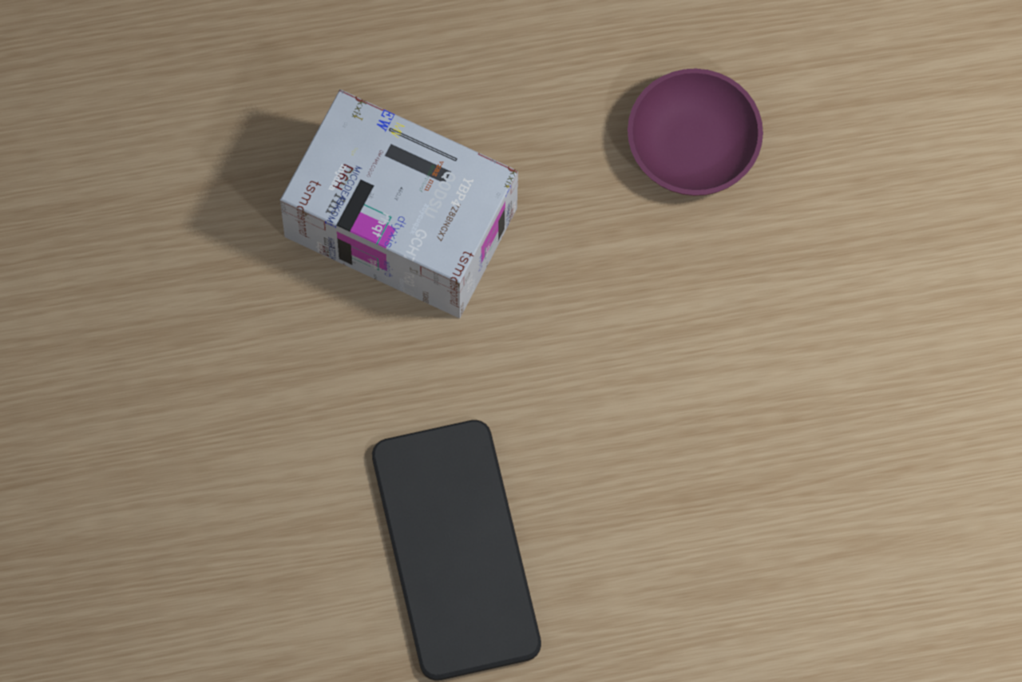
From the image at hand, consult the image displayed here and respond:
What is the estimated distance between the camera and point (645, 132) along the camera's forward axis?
2.558 m

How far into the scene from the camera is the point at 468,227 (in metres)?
2.478

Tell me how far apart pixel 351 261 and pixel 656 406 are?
202 millimetres

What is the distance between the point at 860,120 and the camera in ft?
8.440

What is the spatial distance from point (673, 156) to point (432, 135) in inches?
6.25

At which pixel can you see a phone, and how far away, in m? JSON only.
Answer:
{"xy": [456, 550], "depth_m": 2.475}

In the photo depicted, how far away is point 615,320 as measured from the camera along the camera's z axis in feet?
8.300

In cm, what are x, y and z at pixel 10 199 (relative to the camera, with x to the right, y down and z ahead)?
(-30.2, -8.6, 255.1)

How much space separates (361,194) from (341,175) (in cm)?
1.7

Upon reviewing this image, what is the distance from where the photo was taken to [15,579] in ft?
8.122

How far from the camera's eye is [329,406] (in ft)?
8.238

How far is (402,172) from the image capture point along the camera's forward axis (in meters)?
2.488

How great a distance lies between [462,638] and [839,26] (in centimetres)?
45.2

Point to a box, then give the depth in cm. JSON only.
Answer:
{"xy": [399, 203], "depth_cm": 248.2}

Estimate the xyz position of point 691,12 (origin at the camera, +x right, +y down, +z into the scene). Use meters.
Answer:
(0.111, -0.202, 2.594)

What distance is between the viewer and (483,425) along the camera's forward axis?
2500 millimetres
